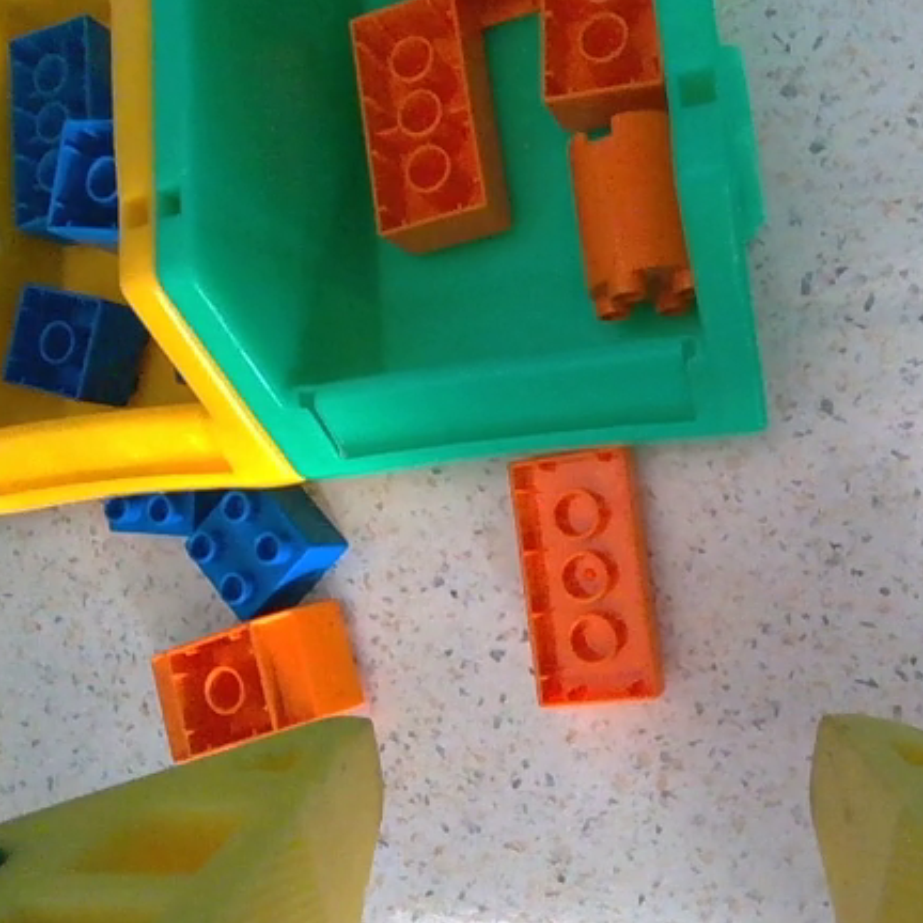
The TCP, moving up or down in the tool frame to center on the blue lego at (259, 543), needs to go 5.3 centimeters down.
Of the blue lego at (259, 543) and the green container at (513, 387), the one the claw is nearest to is the green container.
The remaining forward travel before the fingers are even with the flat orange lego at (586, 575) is 11.3 centimeters.
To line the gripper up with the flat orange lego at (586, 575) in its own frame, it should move 0.1 centimeters to the left and 5.4 centimeters down.
